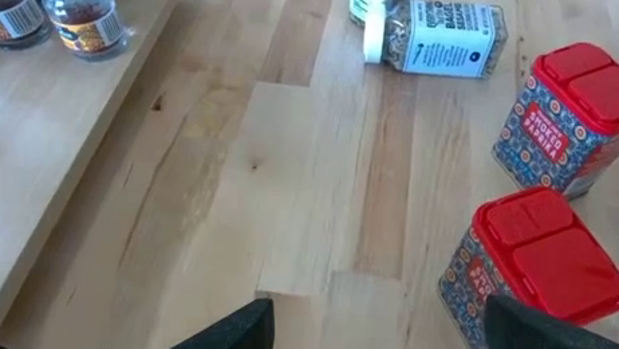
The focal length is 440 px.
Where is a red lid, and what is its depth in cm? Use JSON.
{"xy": [563, 275], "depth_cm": 18.6}
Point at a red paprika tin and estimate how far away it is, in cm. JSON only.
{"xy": [583, 109], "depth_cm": 23.9}
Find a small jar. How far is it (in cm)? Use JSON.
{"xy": [83, 14], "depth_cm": 27.4}
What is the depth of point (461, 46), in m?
0.34
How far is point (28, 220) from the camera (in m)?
0.23
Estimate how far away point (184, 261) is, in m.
0.28
